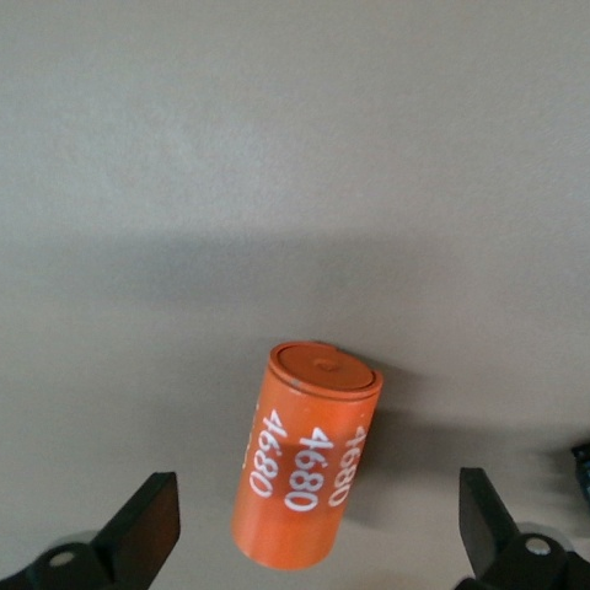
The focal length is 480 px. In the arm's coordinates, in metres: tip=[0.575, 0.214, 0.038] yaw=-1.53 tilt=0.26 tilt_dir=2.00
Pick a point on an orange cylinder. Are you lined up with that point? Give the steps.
Orange cylinder: at (318, 392)
Going straight down, the gripper lands at: (329, 466)
Offset right in the image ≈ -0.003 m
Offset up in the image ≈ 0.029 m
Image right, in the arm's axes = (cos(yaw), sin(yaw)) = (cos(-1.53), sin(-1.53)) = (0.041, -0.999)
Image up, in the arm's axes = (-sin(yaw), cos(yaw)) = (0.999, 0.041)
Move = offset right × image right + offset up × image up = -0.003 × (0.041, -0.999) + 0.029 × (0.999, 0.041) = (0.029, 0.004) m
Target = tip + move = (0.575, 0.214) + (0.029, 0.004) = (0.604, 0.218) m
Distance to move = √(0.029² + 0.004²) = 0.029 m
Lined up (within 0.02 m)? 0.029 ≥ 0.02, so no
